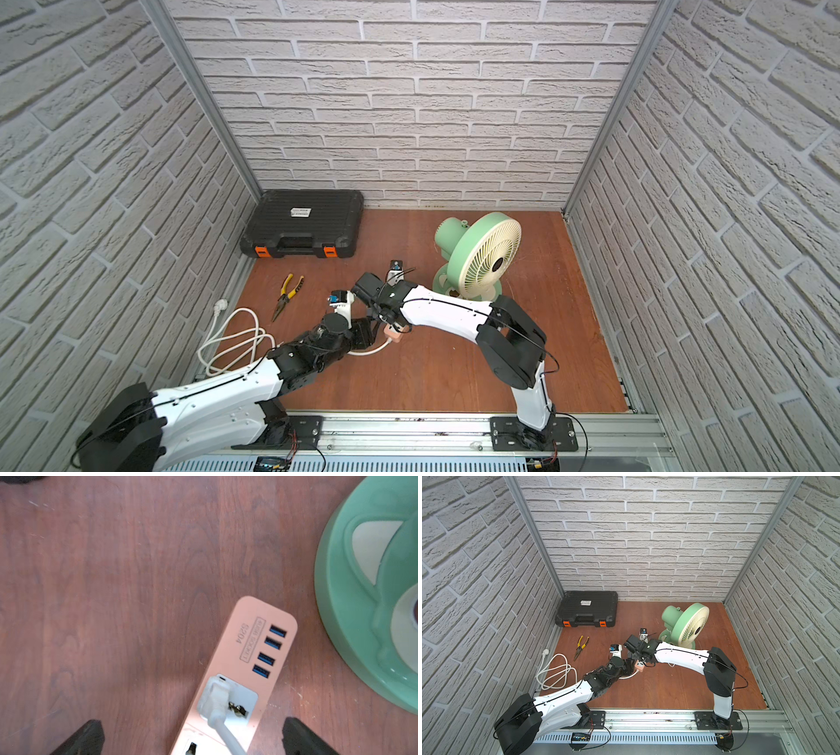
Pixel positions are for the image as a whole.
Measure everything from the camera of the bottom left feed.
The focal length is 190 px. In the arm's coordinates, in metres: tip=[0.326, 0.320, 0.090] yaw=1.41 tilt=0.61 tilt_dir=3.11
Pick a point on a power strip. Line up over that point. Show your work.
Power strip: at (252, 644)
Going straight down, the gripper lands at: (200, 711)
Error right in the picture ≈ 0.038 m
Error up in the picture ≈ 0.044 m
Picture right, in the arm's axes = (cos(yaw), sin(yaw)) = (cos(1.41), sin(1.41)) = (0.160, 0.987)
Picture up, in the arm's axes = (-sin(yaw), cos(yaw)) = (-0.987, 0.160)
Move = error right × picture right + error up × picture up = 0.038 × (0.160, 0.987) + 0.044 × (-0.987, 0.160) = (-0.037, 0.045) m
Target = tip + move = (0.326, 0.320) + (-0.037, 0.045) = (0.289, 0.365) m
Length of the move = √((-0.037)² + 0.045²) = 0.058 m
Lined up already (within 0.02 m)? 0.058 ≥ 0.02, so no
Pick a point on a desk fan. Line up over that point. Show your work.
Desk fan: at (400, 604)
Going straight down, the gripper lands at: (200, 711)
Error right in the picture ≈ 0.150 m
Error up in the picture ≈ 0.073 m
Picture right, in the arm's axes = (cos(yaw), sin(yaw)) = (cos(1.41), sin(1.41)) = (0.160, 0.987)
Picture up, in the arm's axes = (-sin(yaw), cos(yaw)) = (-0.987, 0.160)
Move = error right × picture right + error up × picture up = 0.150 × (0.160, 0.987) + 0.073 × (-0.987, 0.160) = (-0.048, 0.160) m
Target = tip + move = (0.326, 0.320) + (-0.048, 0.160) = (0.278, 0.480) m
Length of the move = √((-0.048)² + 0.160²) = 0.167 m
Lined up already (within 0.02 m)? 0.167 ≥ 0.02, so no
